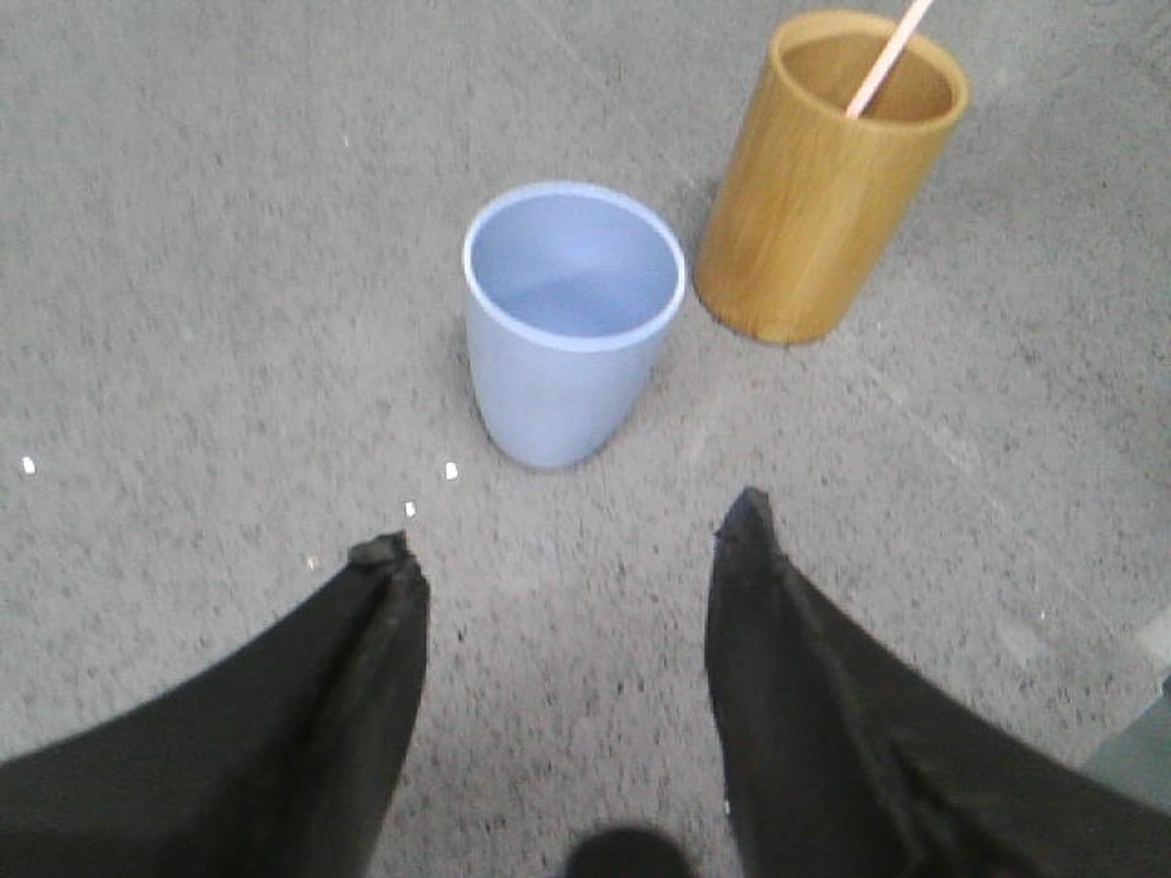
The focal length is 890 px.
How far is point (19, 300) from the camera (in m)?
0.399
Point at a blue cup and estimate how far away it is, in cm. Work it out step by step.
Location: (575, 273)
Endpoints: (570, 184), (583, 456)
Size in pixels = sqrt((583 - 570)**2 + (456 - 184)**2) = 272 px
Real size ~ 10.8 cm
Depth = focal length * real size / size in pixels = 890 * 10.8 / 272 = 35.3 cm
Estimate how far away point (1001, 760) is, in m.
0.070
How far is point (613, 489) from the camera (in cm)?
38.1
